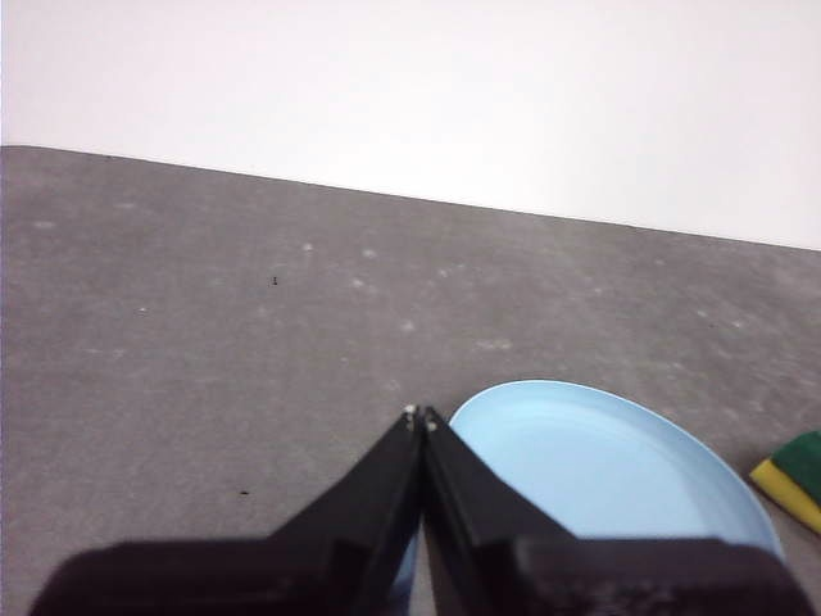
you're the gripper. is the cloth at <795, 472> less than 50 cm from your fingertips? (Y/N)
Y.
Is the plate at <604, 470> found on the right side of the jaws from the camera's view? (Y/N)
Y.
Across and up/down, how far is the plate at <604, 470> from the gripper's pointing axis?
Right by 12.4 cm; down by 16.8 cm.
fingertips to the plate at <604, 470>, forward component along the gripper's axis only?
21.6 cm.
